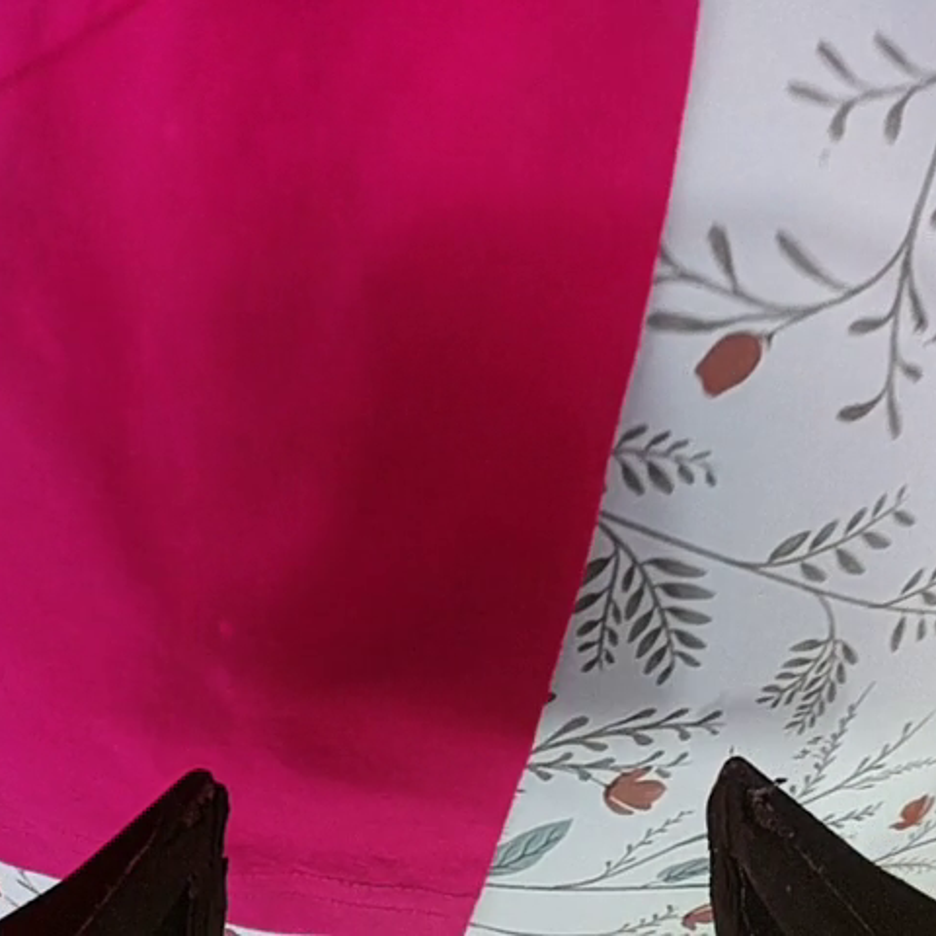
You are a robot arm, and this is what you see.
How far forward until the jaws are level with the red cloth located at <240, 303> (metres)?
Answer: 0.019
The red cloth located at <240, 303>, left or right of the fingertips, and how much (metres)? Positive means right.
Answer: -0.029
For alignment with the red cloth located at <240, 303>, how much vertical motion in the tool frame does the gripper need (metres)? Positive means down.
Answer: -0.072
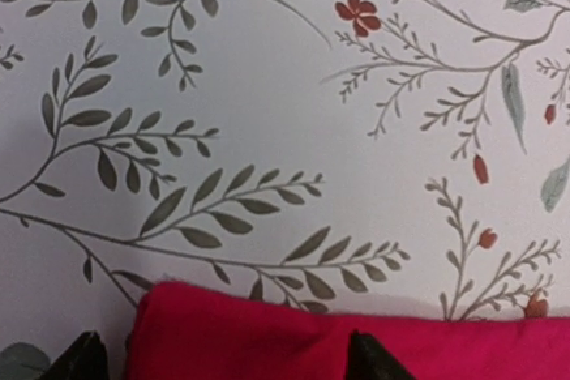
For alignment with the red cloth located at <226, 372>, how much vertical motion in the tool frame does the gripper need (metres)? Count down as positive.
Answer: 0.011
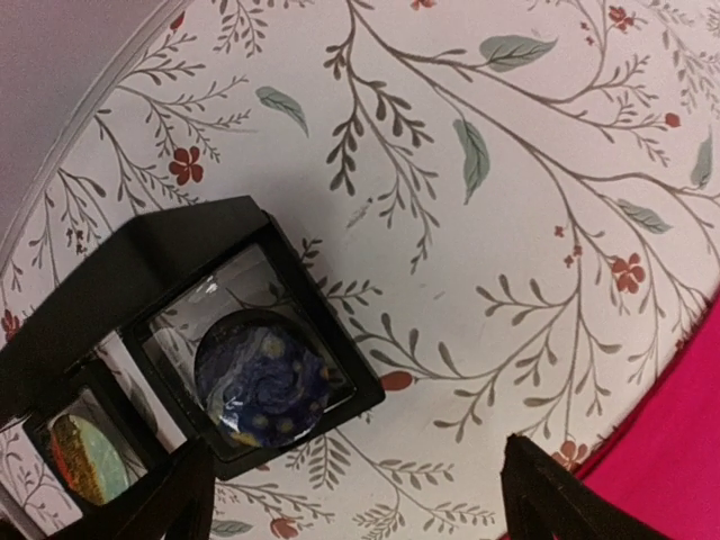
For alignment with the red cloth located at <656, 471>, how much vertical motion in the tool frame does the gripper need (metres)? Positive means down.
Answer: 0.047
